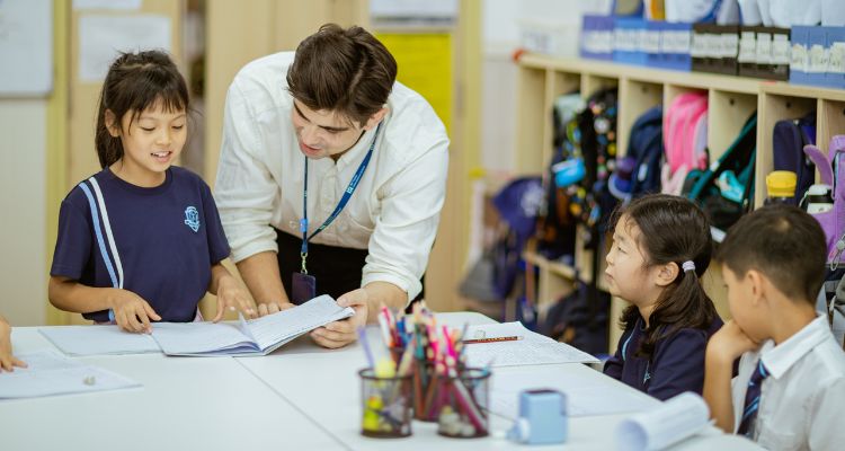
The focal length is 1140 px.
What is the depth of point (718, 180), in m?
3.279
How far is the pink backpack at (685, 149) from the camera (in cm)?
352.7
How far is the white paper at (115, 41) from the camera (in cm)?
444.1
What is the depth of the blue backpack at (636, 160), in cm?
377.1
